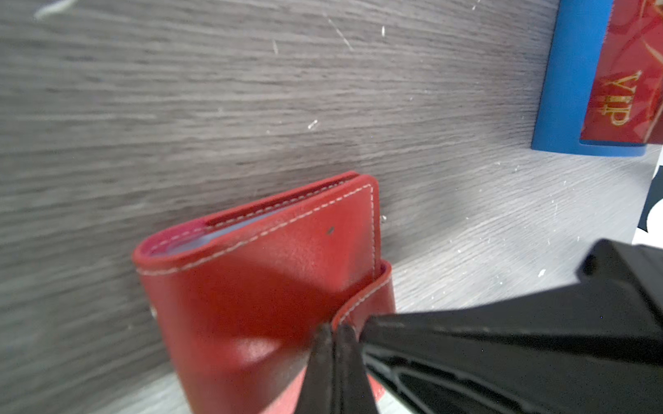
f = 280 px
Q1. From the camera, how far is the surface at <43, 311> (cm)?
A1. About 6.5 cm.

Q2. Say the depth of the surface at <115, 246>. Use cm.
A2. I'd estimate 7.0 cm.

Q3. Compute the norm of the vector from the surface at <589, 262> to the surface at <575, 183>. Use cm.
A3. Close to 20.3 cm.

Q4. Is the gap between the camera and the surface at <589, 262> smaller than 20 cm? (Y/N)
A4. Y

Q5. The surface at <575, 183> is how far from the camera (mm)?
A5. Maybe 250 mm.

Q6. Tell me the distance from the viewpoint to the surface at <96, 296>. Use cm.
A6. Depth: 7.0 cm.

